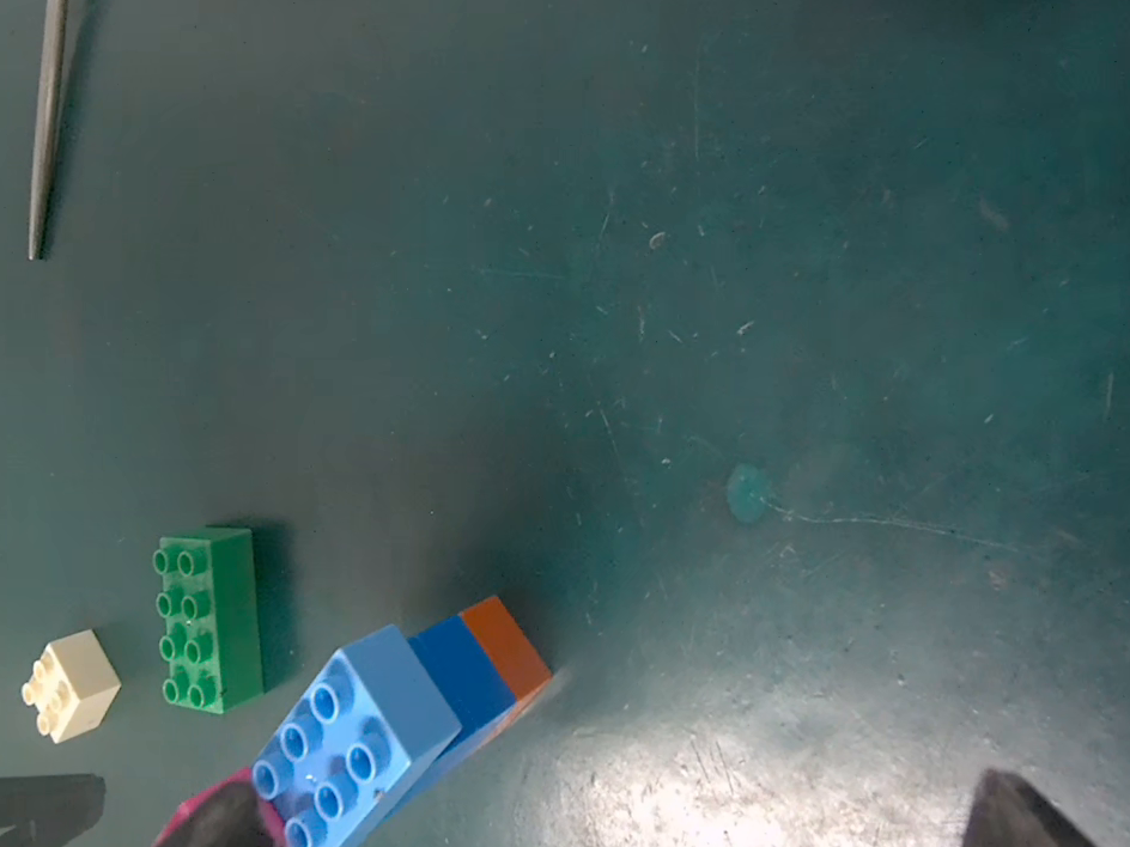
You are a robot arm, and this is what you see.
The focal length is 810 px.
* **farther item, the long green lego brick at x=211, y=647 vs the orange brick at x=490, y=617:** The long green lego brick
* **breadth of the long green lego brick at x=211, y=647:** 3.9 cm
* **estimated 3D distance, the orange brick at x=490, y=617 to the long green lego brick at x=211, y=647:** 13.6 cm
